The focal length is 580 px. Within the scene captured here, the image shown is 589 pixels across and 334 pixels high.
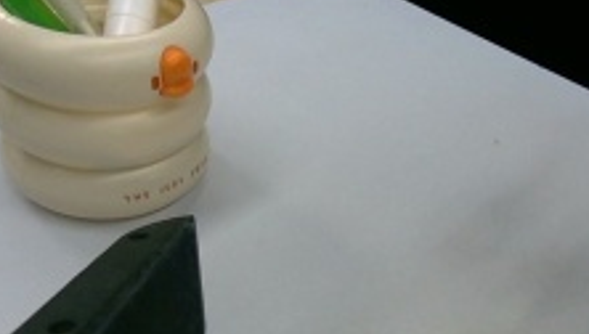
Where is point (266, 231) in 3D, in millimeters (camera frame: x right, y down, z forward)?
(-14, 35, 312)

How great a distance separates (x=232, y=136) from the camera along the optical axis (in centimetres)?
37.6

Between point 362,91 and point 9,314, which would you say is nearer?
point 9,314

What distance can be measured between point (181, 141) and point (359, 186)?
0.115 meters

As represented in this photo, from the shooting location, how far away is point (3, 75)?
0.844 ft

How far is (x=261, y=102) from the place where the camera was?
0.415 meters

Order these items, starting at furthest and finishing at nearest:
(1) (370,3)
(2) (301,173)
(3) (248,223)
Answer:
(1) (370,3), (2) (301,173), (3) (248,223)

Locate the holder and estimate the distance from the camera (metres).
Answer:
(88, 88), 0.252 metres

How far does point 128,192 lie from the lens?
0.288 metres

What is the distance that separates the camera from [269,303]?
0.275 metres

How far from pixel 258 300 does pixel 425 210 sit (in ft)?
0.405

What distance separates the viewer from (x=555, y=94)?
487mm

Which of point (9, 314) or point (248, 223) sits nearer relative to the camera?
point (9, 314)

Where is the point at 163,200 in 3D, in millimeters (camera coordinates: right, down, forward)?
(-65, 17, 301)

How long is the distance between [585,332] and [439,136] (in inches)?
6.88

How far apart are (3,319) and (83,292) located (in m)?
0.208

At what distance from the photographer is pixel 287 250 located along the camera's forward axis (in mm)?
303

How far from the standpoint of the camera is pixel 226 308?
0.270 m
